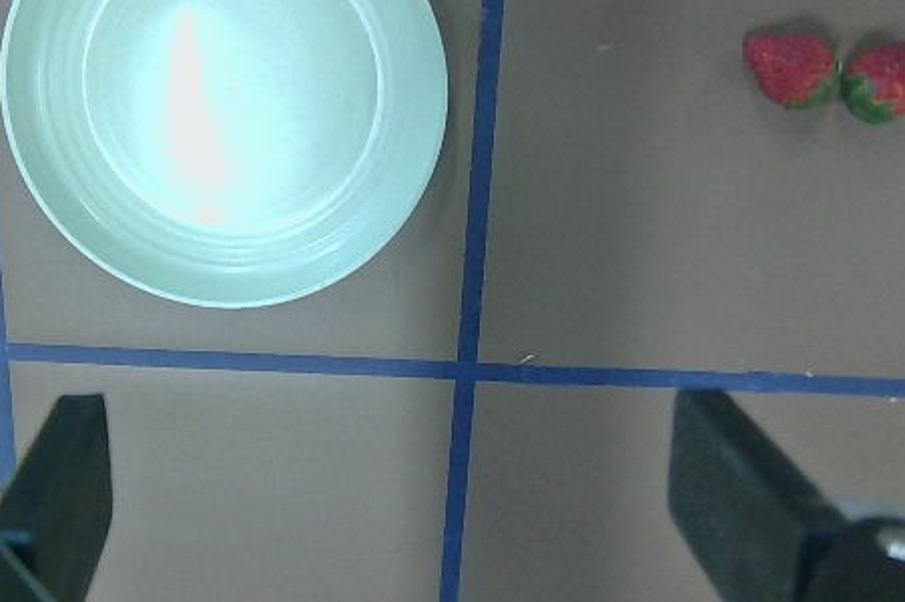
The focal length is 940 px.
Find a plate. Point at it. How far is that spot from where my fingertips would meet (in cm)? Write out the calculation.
Where the fingertips would meet: pixel (388, 411), depth ≈ 15.9 cm
Plate: pixel (227, 77), depth ≈ 42.8 cm
Forward = object depth - fingertip depth = 42.8 - 15.9 = 26.9 cm
Right of the fingertips ≈ -5.4 cm
Down from the fingertips ≈ -8.7 cm
Distance = √(forward² + right² + down²) = √(26.9² + (-5.4)² + (-8.7)²) = 28.8 cm
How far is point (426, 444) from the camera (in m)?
0.481
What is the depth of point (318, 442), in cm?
48.4
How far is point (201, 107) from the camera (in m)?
0.432
